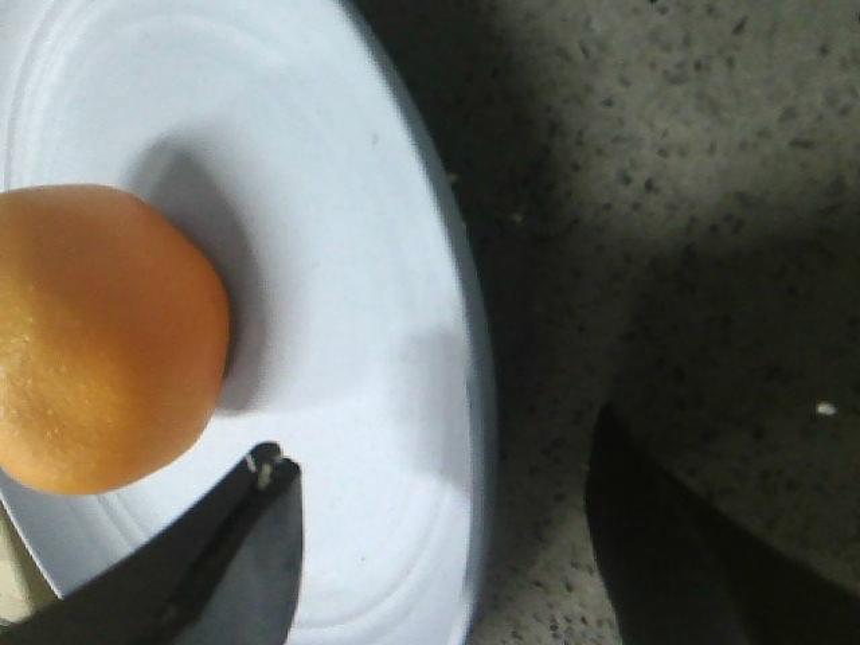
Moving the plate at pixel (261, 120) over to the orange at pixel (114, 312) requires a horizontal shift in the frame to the left.
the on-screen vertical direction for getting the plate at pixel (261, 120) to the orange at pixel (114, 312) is down
